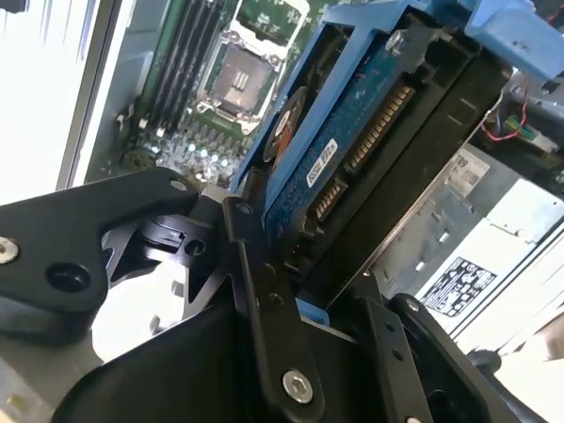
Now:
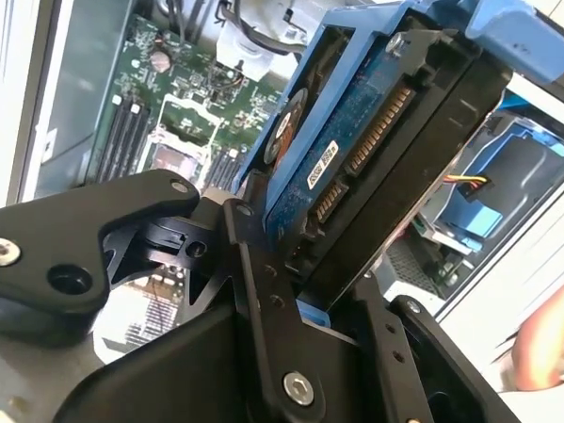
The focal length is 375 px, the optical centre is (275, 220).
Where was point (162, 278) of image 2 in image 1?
hidden
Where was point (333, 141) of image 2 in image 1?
moved
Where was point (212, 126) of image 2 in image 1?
[292, 23]
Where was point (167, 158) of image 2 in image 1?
[238, 63]
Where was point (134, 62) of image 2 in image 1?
out of view
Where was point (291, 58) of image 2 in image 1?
out of view
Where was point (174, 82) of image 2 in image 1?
out of view
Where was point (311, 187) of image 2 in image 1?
moved
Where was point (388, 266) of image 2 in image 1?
[501, 169]
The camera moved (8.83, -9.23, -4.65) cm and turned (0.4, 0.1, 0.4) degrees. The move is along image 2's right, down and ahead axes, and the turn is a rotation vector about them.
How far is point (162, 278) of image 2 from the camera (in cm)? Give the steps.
In image 1: hidden, so can't triangulate
Depth by eye ≈ 52.2 cm
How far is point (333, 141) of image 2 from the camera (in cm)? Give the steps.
In image 1: it moved, so can't triangulate
Depth by eye ≈ 10.8 cm
